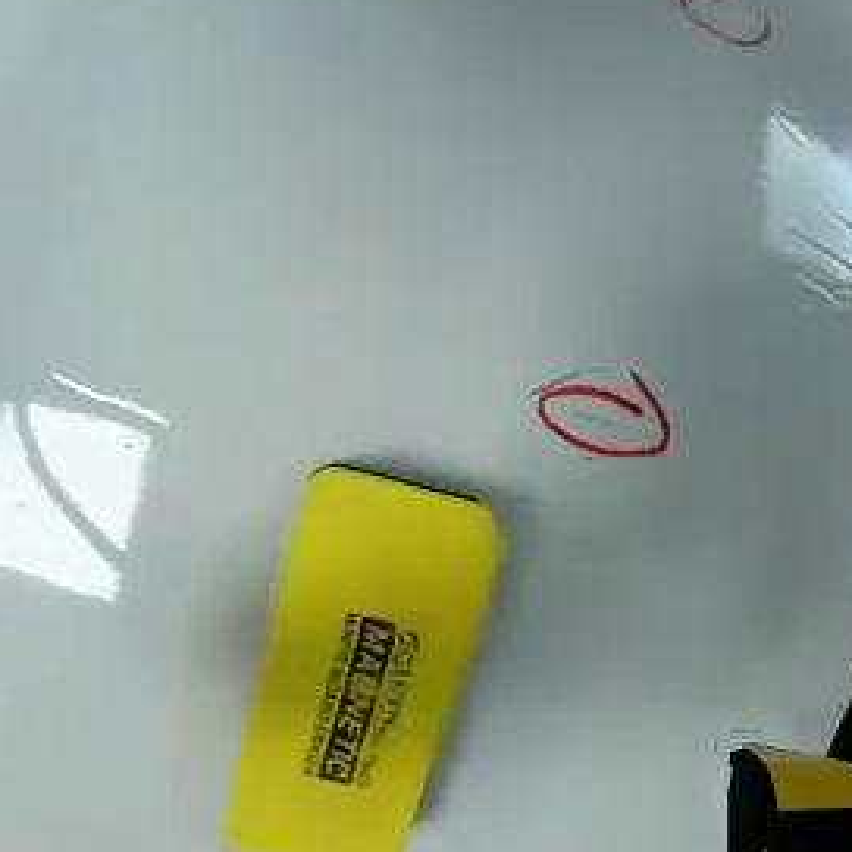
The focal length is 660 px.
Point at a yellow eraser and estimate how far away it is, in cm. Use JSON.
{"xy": [380, 599], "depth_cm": 15.2}
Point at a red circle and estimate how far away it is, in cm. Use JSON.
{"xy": [687, 1], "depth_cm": 16.7}
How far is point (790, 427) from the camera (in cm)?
17.6
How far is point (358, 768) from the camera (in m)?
0.154
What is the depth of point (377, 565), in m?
0.152
